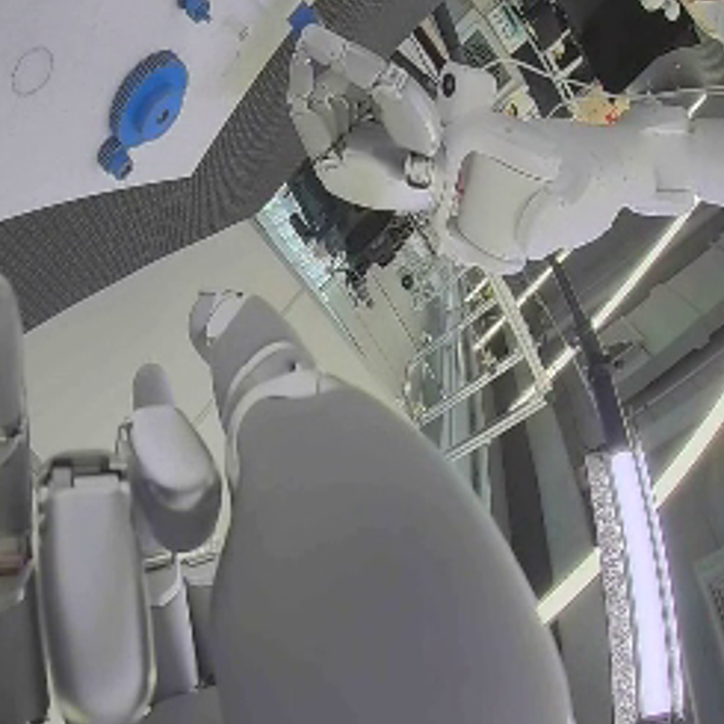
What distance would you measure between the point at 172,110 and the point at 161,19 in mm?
62

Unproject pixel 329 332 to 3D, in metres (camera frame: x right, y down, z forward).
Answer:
(-0.126, -0.092, 1.575)

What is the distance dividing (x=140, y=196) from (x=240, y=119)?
136 mm

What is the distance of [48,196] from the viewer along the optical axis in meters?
0.222

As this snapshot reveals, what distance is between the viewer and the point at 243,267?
1.428 metres

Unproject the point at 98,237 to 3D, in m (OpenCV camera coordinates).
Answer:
(-0.254, -0.110, 0.337)

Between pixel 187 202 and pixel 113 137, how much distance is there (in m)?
0.240

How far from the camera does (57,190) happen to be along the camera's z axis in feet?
0.748

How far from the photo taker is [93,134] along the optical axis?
0.220 m

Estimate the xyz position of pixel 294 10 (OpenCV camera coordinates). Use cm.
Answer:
(-4.5, -25.0, 30.7)

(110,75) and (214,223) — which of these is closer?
(110,75)

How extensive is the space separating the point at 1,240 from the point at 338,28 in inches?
15.61

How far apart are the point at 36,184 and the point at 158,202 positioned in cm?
20.3

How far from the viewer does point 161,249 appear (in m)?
0.517

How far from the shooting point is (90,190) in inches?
10.48

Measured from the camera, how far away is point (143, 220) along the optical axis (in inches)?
15.79

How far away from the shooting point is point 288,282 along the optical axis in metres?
1.577

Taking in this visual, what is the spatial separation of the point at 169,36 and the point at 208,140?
17.6 cm

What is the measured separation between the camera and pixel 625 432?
0.651 m
